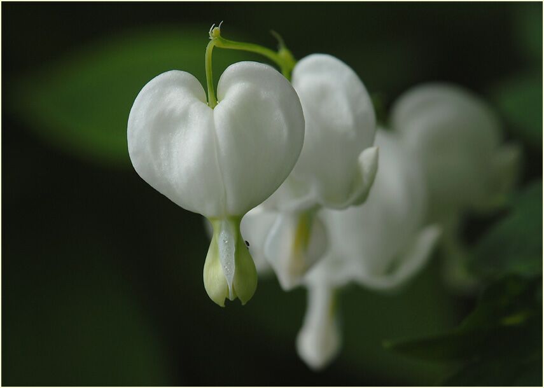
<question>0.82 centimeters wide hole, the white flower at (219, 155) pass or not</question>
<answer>no</answer>
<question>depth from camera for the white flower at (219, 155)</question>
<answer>approx. 13.1 centimeters</answer>
